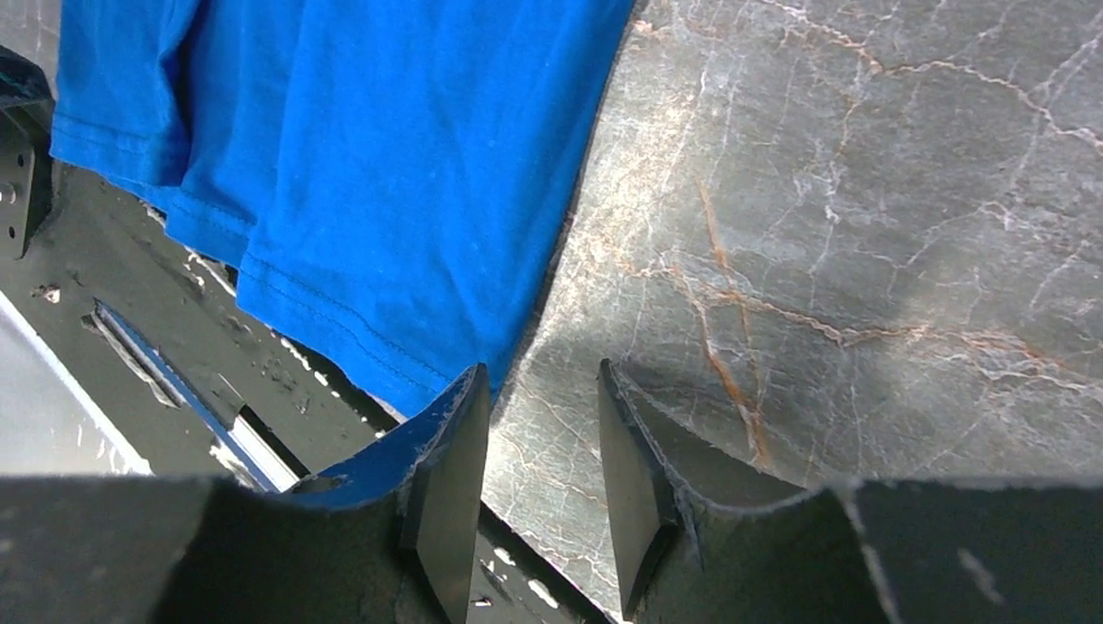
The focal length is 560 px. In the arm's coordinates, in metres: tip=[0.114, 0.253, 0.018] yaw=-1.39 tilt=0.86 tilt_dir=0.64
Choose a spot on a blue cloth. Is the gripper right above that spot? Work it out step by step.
Blue cloth: at (380, 120)
Where the gripper would land: (562, 367)
Error right in the picture ≈ -0.058 m
Error up in the picture ≈ 0.072 m
Picture right, in the arm's axes = (cos(yaw), sin(yaw)) = (cos(-1.39), sin(-1.39)) = (0.180, -0.984)
Picture up, in the arm's axes = (-sin(yaw), cos(yaw)) = (0.984, 0.180)
Move = error right × picture right + error up × picture up = -0.058 × (0.180, -0.984) + 0.072 × (0.984, 0.180) = (0.060, 0.070) m
Goal = tip + move = (0.114, 0.253) + (0.060, 0.070) = (0.174, 0.323) m
Distance to move = √(0.060² + 0.070²) = 0.092 m
Lined up (within 0.02 m)? 0.092 ≥ 0.02, so no
